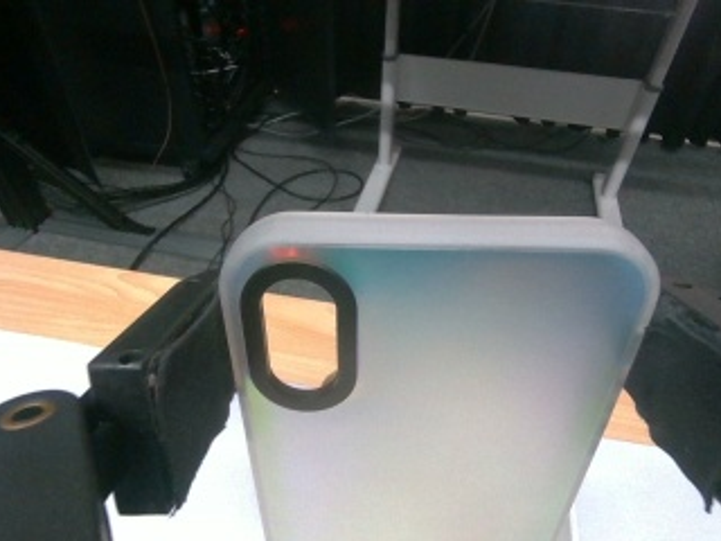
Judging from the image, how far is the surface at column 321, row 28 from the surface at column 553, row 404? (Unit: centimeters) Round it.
approx 154cm
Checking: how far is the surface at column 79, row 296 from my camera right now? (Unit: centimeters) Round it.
I'd estimate 42cm.
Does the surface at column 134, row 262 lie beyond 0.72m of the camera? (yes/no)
yes
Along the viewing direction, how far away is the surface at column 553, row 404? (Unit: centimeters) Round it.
About 8cm from the camera.
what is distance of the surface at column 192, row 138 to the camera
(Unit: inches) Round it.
Roughly 59in.
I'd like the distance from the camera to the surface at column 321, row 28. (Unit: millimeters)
The camera is 1435mm from the surface at column 321, row 28.
